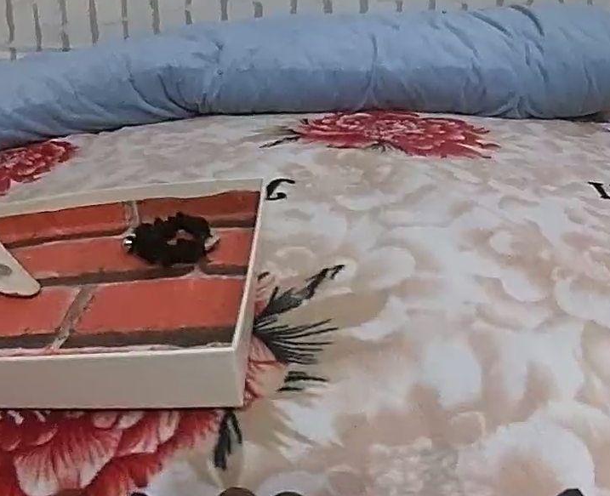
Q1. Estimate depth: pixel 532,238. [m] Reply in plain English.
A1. The scene depth at pixel 532,238 is 0.379 m.

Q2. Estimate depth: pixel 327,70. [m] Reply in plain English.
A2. The scene depth at pixel 327,70 is 0.788 m.

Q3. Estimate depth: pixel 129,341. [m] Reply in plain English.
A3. The scene depth at pixel 129,341 is 0.288 m.

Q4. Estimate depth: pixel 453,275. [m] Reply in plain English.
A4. The scene depth at pixel 453,275 is 0.333 m.

